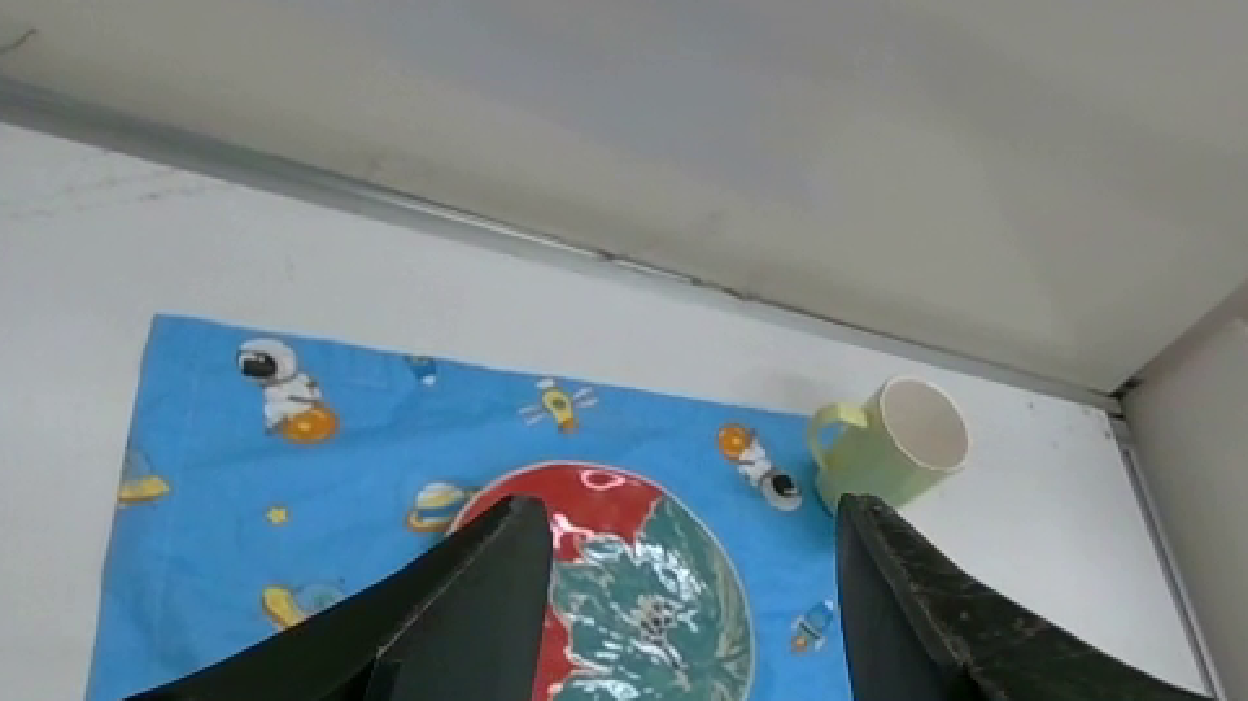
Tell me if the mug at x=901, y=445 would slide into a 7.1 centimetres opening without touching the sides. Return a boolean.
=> False
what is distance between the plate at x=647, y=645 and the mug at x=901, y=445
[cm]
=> 22.7 centimetres.
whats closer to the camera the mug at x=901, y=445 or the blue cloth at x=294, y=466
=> The blue cloth.
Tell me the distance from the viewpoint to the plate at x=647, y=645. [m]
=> 0.655 metres.
